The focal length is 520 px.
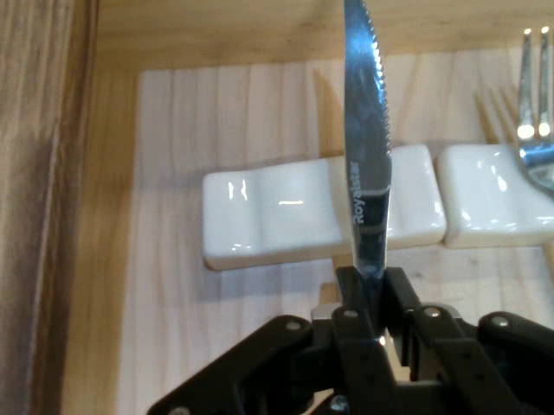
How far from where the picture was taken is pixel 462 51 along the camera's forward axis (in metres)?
0.27

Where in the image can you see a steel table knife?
(367, 156)

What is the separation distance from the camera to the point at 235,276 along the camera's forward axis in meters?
0.25

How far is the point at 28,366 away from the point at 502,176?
7.68 inches

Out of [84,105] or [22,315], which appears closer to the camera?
[22,315]

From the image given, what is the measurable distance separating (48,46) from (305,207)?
123 millimetres

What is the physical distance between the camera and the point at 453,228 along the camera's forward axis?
0.756ft

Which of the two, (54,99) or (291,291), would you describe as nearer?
(54,99)

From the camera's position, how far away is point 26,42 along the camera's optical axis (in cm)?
15.5

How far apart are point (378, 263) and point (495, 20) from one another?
0.481 feet

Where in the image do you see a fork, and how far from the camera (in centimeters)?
(537, 154), 22.6 centimeters

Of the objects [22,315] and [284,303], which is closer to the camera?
[22,315]

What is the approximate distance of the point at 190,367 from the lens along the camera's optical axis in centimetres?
24.2

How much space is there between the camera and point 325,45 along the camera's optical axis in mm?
260

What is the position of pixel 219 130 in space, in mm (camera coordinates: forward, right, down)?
(273, -30, -40)

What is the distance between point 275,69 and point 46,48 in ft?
0.47

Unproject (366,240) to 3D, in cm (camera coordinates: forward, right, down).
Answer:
(16.6, 2.8, 1.1)

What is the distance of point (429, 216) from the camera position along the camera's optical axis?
0.23 m

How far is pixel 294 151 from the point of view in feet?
0.87
